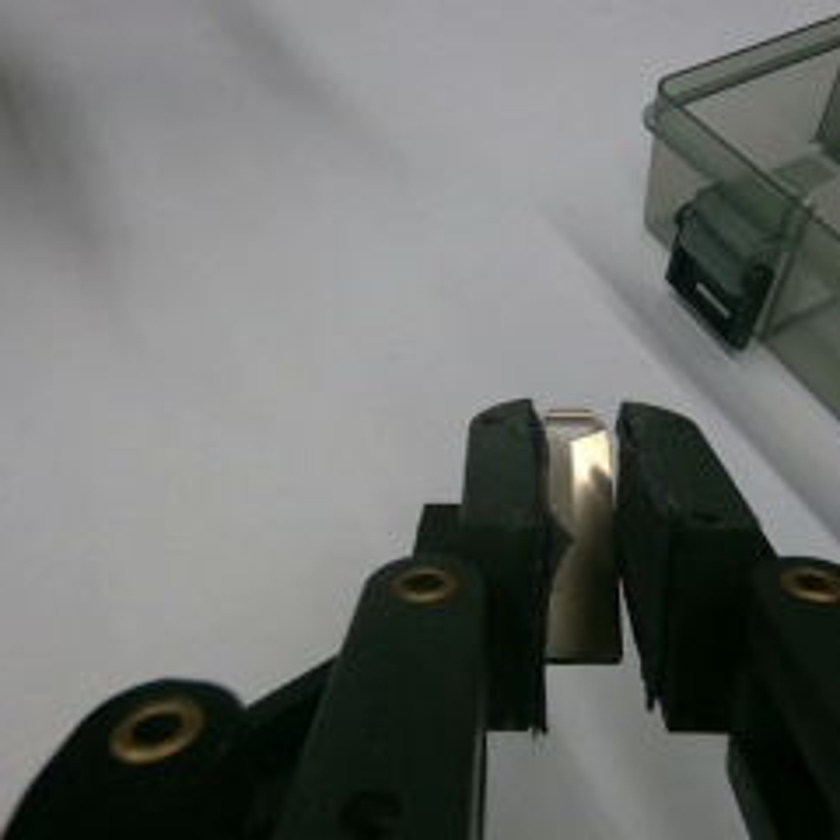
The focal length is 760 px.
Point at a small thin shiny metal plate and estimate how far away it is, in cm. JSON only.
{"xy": [582, 631], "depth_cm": 8.7}
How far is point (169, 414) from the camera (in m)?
0.175
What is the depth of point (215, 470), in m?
0.166
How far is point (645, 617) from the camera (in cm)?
8.0
